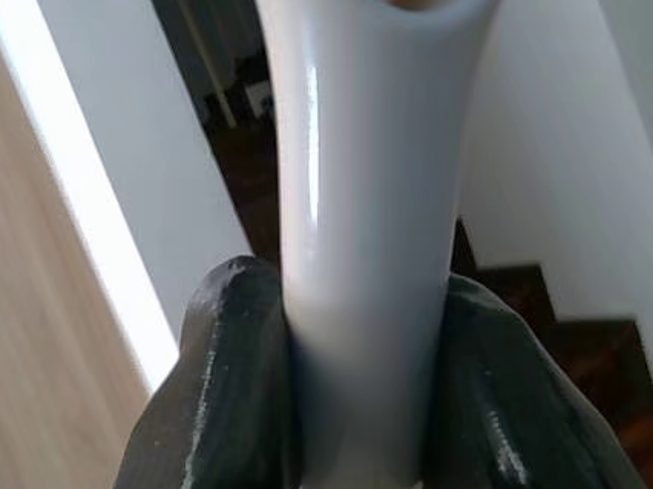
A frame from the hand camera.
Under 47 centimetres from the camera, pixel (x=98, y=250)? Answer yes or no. no
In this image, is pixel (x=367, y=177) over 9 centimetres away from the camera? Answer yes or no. no
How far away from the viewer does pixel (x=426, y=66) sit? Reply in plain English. I'd estimate 6.2 centimetres.
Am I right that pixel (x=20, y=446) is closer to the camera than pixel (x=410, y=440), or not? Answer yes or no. no
